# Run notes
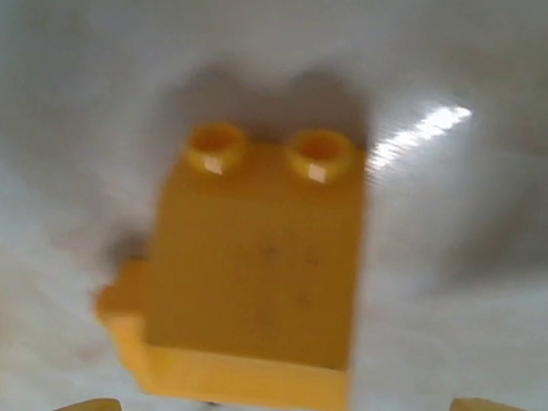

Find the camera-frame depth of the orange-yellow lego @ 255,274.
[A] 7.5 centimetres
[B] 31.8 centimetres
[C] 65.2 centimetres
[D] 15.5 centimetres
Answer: [A]
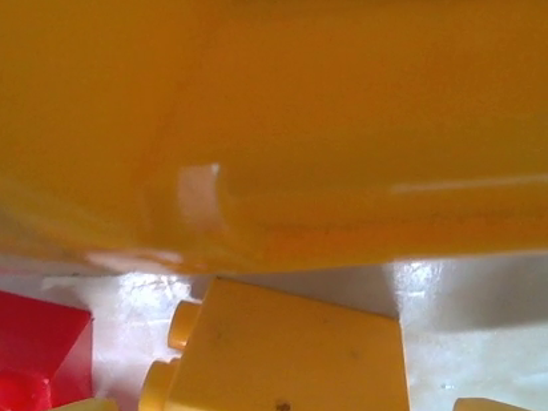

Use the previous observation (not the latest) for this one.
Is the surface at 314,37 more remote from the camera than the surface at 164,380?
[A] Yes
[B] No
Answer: [B]
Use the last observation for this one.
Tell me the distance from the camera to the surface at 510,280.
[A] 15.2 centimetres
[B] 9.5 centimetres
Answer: [B]
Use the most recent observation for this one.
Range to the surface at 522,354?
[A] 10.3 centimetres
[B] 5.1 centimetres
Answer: [A]
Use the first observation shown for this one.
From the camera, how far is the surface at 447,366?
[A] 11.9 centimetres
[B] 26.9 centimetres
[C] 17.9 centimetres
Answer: [A]
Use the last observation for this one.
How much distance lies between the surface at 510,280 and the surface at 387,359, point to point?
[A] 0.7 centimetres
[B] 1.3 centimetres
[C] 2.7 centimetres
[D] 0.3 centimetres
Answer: [C]
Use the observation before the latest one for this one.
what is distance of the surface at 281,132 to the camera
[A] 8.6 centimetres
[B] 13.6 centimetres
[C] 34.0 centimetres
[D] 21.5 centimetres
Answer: [A]
